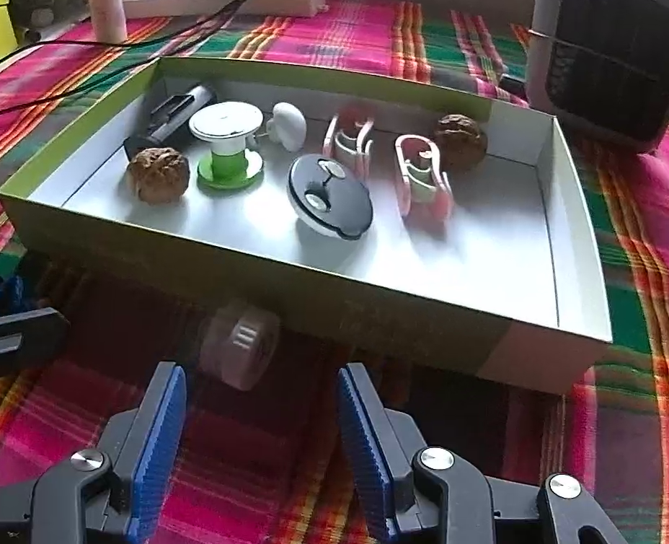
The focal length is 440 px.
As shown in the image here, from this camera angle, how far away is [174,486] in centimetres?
11.8

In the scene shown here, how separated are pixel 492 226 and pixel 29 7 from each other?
0.646m

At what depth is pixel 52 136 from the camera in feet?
0.793

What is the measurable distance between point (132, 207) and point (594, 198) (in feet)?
0.838

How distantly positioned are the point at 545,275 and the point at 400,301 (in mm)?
93

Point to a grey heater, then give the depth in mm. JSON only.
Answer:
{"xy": [608, 47], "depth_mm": 221}

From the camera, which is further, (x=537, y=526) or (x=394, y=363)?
(x=394, y=363)

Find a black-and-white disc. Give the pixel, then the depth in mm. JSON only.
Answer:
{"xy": [328, 205], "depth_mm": 177}

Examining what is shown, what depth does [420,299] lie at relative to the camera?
0.126 meters

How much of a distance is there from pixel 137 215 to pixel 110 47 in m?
0.280

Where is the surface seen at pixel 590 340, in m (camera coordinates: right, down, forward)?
(0.081, 0.021, 0.121)

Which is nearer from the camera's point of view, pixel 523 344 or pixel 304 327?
pixel 523 344

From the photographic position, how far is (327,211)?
17.5cm

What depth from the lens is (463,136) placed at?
20.9cm

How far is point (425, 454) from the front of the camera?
0.272 ft

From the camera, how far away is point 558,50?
0.786 ft

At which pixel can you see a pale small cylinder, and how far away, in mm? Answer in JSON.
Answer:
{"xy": [241, 346], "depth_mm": 125}

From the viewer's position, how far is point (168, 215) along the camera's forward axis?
19.2 centimetres

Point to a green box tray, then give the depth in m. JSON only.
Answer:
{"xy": [570, 184], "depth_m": 0.182}

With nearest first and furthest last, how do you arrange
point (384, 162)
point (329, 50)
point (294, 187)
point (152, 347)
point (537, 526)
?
point (537, 526)
point (152, 347)
point (294, 187)
point (384, 162)
point (329, 50)

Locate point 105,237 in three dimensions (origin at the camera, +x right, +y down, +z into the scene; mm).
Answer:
(-83, -12, 145)
